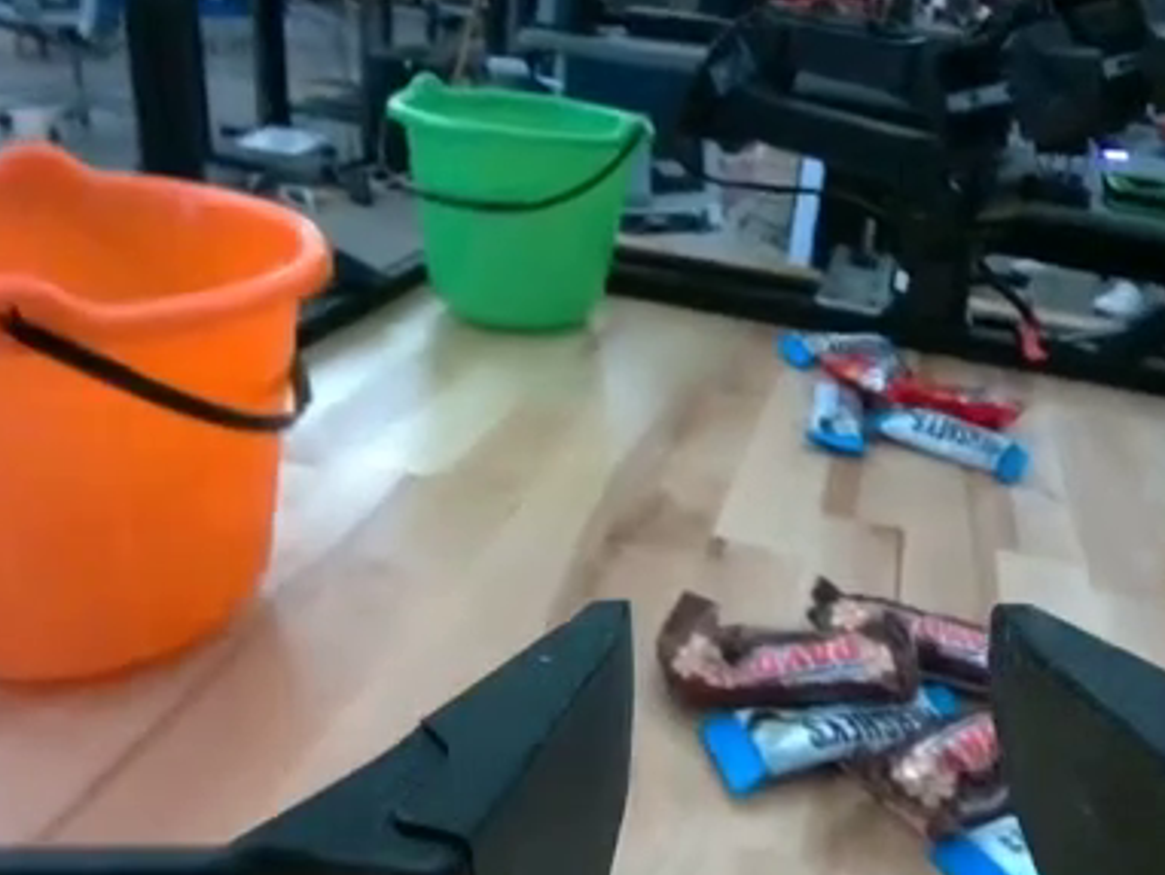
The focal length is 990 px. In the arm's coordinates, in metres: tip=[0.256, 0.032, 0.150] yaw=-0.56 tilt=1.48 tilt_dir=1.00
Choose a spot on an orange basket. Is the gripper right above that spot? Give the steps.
Orange basket: pixel (22, 370)
Where the gripper would land: below the image
Error right in the image: about -0.179 m
Error up in the image: about 0.135 m
Image right, in the arm's axes = (cos(yaw), sin(yaw)) = (cos(-0.56), sin(-0.56)) = (0.847, -0.531)
Image up, in the arm's axes = (-sin(yaw), cos(yaw)) = (0.531, 0.847)
Move = error right * image right + error up * image up = -0.179 * (0.847, -0.531) + 0.135 * (0.531, 0.847) = (-0.080, 0.209) m
Goal = tip + move = (0.256, 0.032) + (-0.080, 0.209) = (0.176, 0.241) m
Length of the move = sqrt((-0.080)^2 + 0.209^2) = 0.224 m
Lined up (within 0.02 m)? 0.224 >= 0.02, so no
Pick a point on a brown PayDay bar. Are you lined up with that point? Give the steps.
Brown PayDay bar: pixel (937, 782)
Where the gripper would land: below the image
Error right in the image: about 0.073 m
Error up in the image: about 0.144 m
Image right, in the arm's axes = (cos(yaw), sin(yaw)) = (cos(-0.56), sin(-0.56)) = (0.847, -0.531)
Image up, in the arm's axes = (-sin(yaw), cos(yaw)) = (0.531, 0.847)
Move = error right * image right + error up * image up = 0.073 * (0.847, -0.531) + 0.144 * (0.531, 0.847) = (0.138, 0.083) m
Goal = tip + move = (0.256, 0.032) + (0.138, 0.083) = (0.394, 0.115) m
Length of the move = sqrt(0.138^2 + 0.083^2) = 0.161 m
Lined up (within 0.02 m)? 0.161 >= 0.02, so no
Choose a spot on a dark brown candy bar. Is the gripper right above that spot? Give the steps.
Dark brown candy bar: pixel (733, 666)
Where the gripper would land: below the image
Error right in the image: about 0.010 m
Error up in the image: about 0.193 m
Image right, in the arm's axes = (cos(yaw), sin(yaw)) = (cos(-0.56), sin(-0.56)) = (0.847, -0.531)
Image up, in the arm's axes = (-sin(yaw), cos(yaw)) = (0.531, 0.847)
Move = error right * image right + error up * image up = 0.010 * (0.847, -0.531) + 0.193 * (0.531, 0.847) = (0.111, 0.158) m
Goal = tip + move = (0.256, 0.032) + (0.111, 0.158) = (0.367, 0.190) m
Length of the move = sqrt(0.111^2 + 0.158^2) = 0.193 m
Lined up (within 0.02 m)? 0.193 >= 0.02, so no
